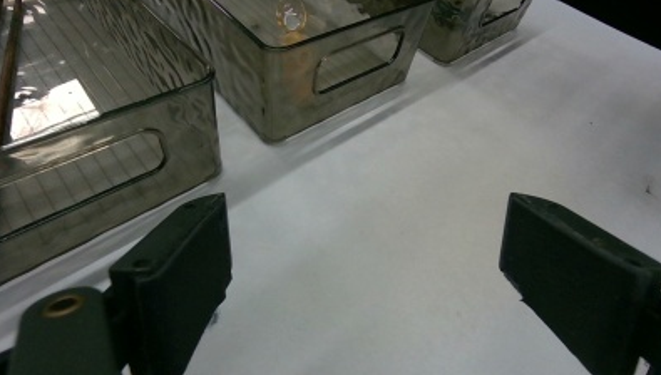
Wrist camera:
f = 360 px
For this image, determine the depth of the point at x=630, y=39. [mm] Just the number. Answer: 442
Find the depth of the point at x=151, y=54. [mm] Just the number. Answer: 236
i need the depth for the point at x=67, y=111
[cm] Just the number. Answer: 24.6
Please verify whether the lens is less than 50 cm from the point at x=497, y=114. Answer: Yep
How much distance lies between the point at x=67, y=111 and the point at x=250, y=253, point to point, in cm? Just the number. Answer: 16.3
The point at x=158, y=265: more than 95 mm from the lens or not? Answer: Nope
